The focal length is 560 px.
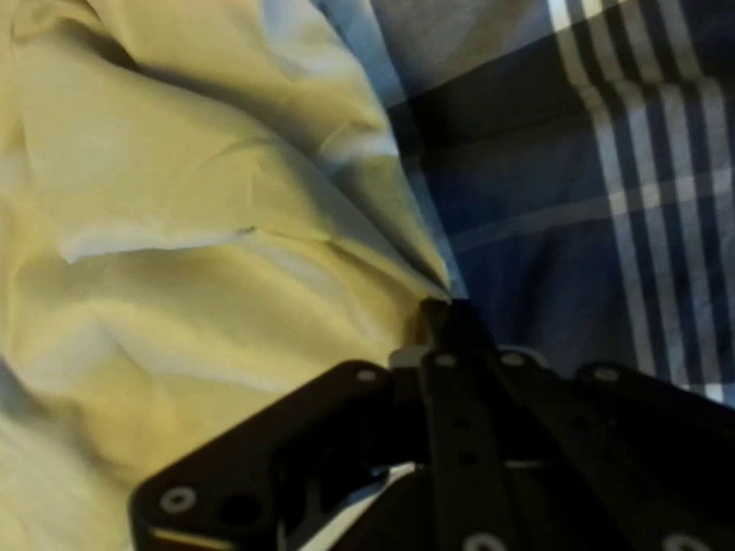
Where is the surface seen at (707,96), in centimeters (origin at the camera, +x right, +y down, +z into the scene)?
(10.9, -5.8, 18.7)

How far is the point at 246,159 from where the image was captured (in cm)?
17.5

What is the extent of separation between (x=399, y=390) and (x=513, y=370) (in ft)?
0.084

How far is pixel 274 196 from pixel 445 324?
0.214ft

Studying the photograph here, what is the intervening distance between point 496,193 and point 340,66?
7.6 cm

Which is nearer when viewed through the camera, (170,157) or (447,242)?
(170,157)

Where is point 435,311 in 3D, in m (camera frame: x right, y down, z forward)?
(0.019, 0.010, 0.158)

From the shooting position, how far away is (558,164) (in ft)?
0.686

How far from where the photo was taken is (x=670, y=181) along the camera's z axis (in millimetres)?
197

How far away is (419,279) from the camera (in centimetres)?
17.3

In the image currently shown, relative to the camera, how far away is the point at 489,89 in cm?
21.0

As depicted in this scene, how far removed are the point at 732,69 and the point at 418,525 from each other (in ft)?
0.586

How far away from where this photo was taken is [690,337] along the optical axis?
213mm

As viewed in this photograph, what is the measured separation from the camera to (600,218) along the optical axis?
8.29 inches

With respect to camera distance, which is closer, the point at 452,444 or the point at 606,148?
the point at 452,444

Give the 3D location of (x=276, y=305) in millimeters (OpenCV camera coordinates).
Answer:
(-32, 11, 197)

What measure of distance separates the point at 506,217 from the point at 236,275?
4.08 inches

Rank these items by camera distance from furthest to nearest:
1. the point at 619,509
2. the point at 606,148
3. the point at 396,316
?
the point at 606,148, the point at 396,316, the point at 619,509

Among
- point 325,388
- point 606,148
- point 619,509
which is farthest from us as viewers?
point 606,148

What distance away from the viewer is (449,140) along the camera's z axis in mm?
220

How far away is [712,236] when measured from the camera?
0.199 meters
